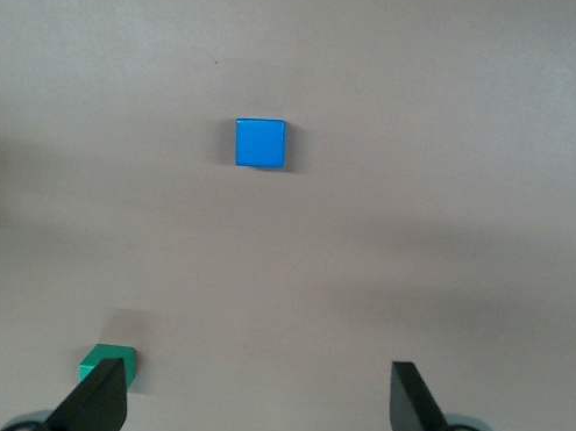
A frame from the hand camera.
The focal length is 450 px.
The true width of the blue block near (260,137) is 5cm.
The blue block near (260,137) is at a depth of 47cm.
